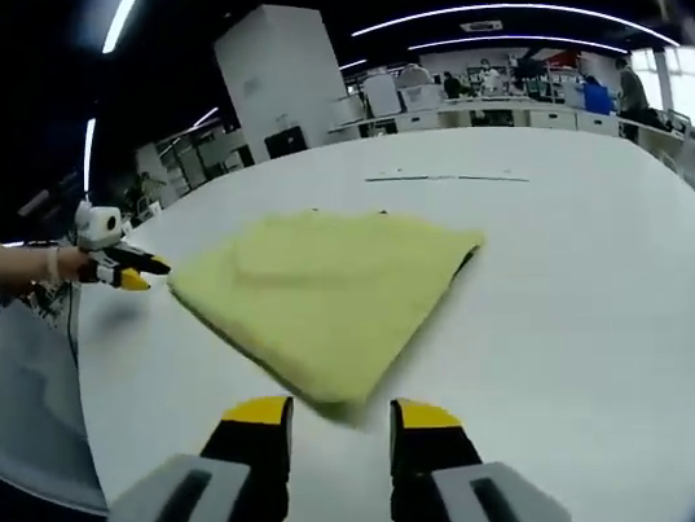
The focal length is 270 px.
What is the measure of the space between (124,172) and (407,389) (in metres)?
6.599

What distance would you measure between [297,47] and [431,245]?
3189mm

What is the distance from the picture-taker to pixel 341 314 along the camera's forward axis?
0.199 metres

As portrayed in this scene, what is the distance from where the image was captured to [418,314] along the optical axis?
0.170 metres

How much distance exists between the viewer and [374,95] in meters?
2.121

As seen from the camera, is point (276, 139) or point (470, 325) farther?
point (276, 139)

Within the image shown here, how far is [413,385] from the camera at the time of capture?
136 millimetres

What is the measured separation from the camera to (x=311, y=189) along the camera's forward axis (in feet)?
1.813

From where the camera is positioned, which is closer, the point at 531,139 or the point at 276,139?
the point at 531,139

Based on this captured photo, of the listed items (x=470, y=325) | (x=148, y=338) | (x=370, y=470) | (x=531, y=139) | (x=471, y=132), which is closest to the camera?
(x=370, y=470)

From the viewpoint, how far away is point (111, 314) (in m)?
0.334

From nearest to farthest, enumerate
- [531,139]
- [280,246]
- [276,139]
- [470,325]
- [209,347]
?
[470,325] → [209,347] → [280,246] → [531,139] → [276,139]

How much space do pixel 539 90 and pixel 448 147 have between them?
17.275 feet

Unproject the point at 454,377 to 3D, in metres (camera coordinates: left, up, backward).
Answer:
(-0.059, -0.063, -0.132)

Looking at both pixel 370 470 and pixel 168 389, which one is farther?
pixel 168 389

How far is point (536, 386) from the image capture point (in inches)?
4.23

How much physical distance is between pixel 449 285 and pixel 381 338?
0.072 meters

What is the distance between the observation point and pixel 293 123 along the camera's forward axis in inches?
101.80

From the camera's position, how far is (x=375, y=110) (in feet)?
7.276

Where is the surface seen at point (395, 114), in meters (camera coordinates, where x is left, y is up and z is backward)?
(-0.424, 1.276, -2.112)

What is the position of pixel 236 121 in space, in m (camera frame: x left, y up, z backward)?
(1.387, 1.789, -2.927)

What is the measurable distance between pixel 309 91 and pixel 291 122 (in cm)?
43.1

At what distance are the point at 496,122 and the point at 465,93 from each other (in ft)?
3.372
